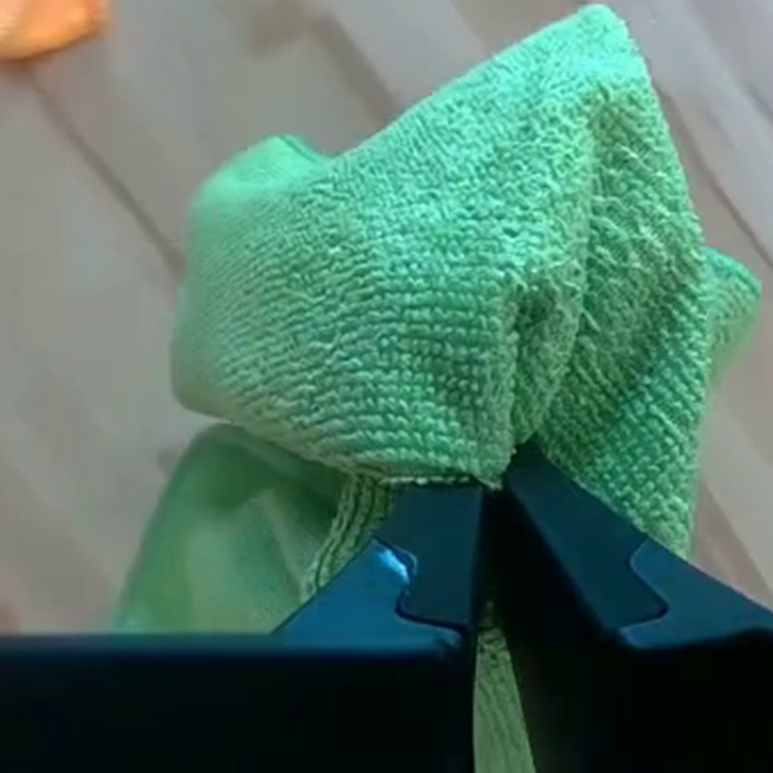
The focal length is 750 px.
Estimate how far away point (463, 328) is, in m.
0.098
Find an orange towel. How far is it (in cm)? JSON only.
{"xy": [3, 3], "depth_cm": 29.1}
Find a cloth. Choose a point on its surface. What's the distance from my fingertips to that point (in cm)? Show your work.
Where the fingertips would meet: pixel (499, 483), depth ≈ 10.9 cm
Cloth: pixel (460, 296), depth ≈ 9.9 cm
Ahead = object depth - fingertip depth = 9.9 - 10.9 = -1.0 cm
Right of the fingertips ≈ -0.6 cm
Down from the fingertips ≈ -2.7 cm
Straight-line distance = sqrt(ahead^2 + right^2 + down^2) = sqrt((-1.0)^2 + (-0.6)^2 + (-2.7)^2) = 2.9 cm
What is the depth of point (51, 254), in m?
0.316
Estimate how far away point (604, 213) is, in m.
0.111
